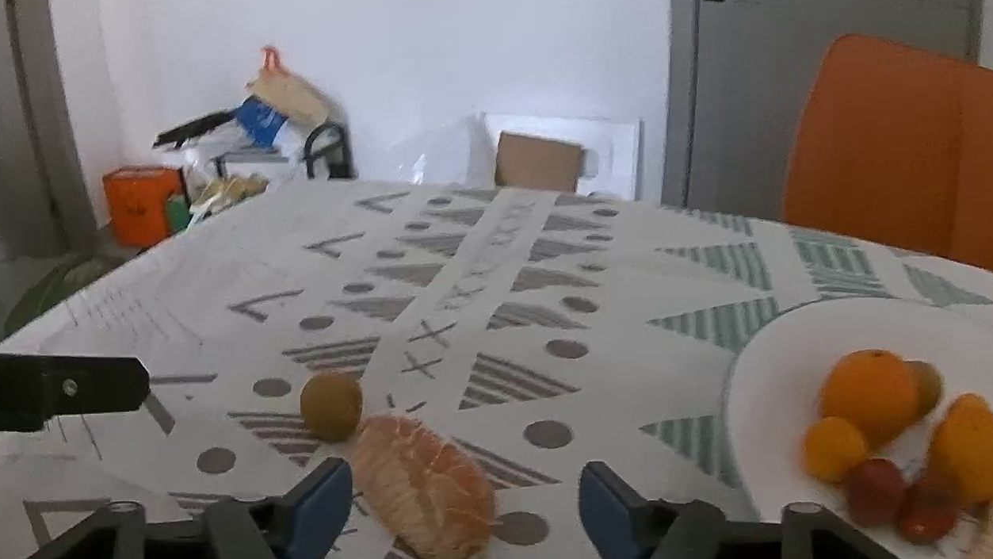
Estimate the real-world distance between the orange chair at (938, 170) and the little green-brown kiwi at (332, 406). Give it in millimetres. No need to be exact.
about 687 mm
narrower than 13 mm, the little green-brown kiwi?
no
